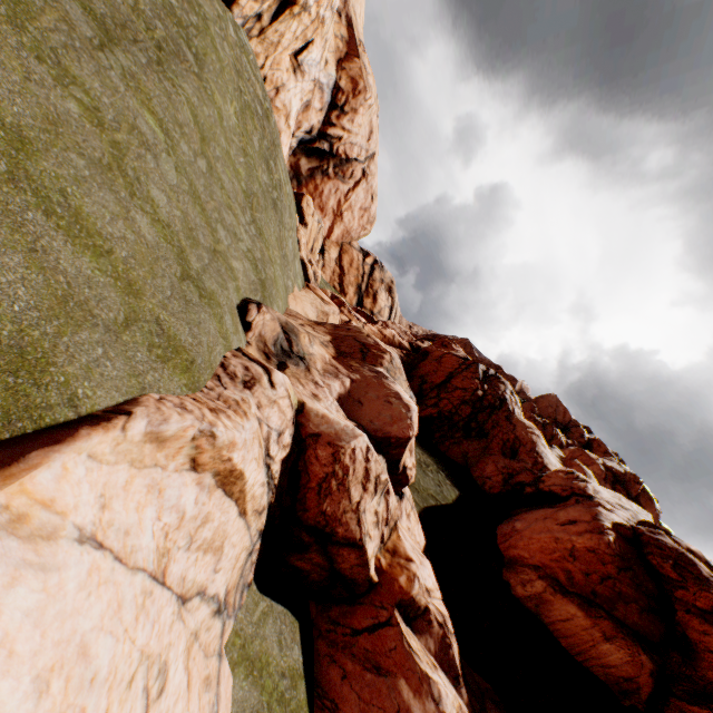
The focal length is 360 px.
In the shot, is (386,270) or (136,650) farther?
(386,270)

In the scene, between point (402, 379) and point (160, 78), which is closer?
point (160, 78)

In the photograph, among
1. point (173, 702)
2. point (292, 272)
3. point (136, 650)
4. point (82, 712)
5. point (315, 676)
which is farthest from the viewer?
point (292, 272)

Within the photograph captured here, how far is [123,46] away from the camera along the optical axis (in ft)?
37.0

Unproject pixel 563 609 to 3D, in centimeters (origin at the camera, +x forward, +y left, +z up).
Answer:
(1880, -1090, -1336)

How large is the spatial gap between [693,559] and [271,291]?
27550mm

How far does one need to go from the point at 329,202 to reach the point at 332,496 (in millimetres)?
50607

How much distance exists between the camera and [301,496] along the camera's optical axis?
12094 mm

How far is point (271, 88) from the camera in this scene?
32.3m

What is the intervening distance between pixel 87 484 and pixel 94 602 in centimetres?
151

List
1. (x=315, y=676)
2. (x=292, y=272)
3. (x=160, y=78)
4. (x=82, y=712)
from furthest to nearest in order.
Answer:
(x=292, y=272)
(x=160, y=78)
(x=315, y=676)
(x=82, y=712)

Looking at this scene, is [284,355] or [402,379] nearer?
[284,355]

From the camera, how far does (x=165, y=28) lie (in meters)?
14.2

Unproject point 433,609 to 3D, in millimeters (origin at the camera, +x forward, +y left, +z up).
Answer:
(13734, -2983, -9764)

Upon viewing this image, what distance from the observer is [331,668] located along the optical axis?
1112 cm

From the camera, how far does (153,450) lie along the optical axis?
6641 mm

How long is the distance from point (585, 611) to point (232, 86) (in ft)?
110

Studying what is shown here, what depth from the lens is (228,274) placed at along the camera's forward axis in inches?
532

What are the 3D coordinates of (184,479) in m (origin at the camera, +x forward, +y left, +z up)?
(7.35, 3.55, -2.54)

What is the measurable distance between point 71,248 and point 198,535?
6281 mm

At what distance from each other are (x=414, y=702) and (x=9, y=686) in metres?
11.8

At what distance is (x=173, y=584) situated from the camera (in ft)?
21.5

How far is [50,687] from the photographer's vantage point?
3725 mm
